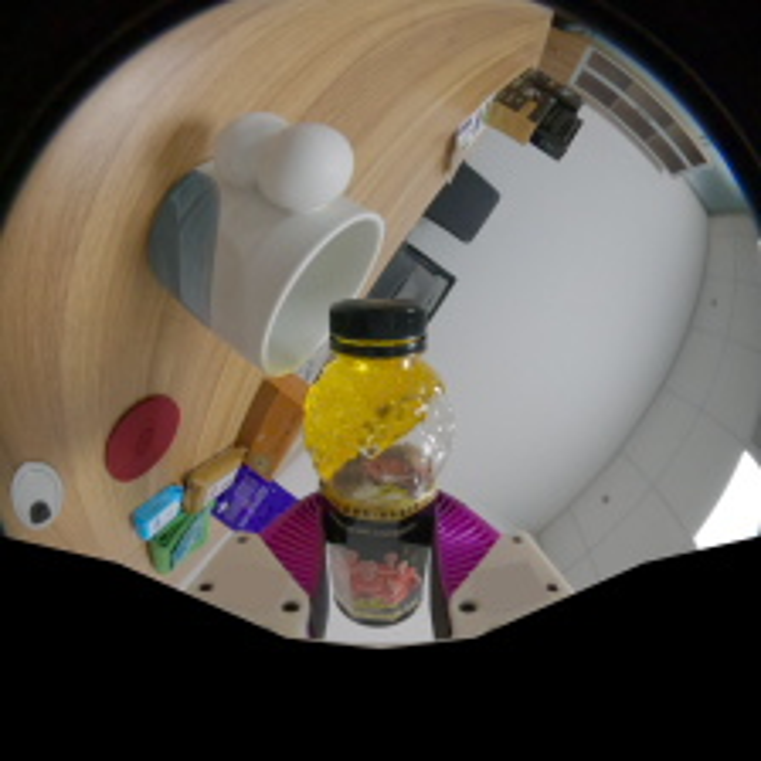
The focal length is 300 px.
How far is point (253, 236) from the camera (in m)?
0.09
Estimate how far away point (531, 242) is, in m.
1.40
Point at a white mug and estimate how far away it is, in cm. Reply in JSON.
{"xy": [317, 270], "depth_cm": 16.4}
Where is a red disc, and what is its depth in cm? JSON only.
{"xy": [140, 436], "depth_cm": 17.0}
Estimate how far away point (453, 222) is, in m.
1.29
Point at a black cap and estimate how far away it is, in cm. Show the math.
Location: (375, 331)
Endpoints: (331, 327), (426, 327)
Span in pixels = 426 − 331 = 95 px
Physical span ≈ 3.2 cm
Distance from the camera = focal length × physical span ÷ span in pixels = 300 × 3.2 ÷ 95 = 10.1 cm
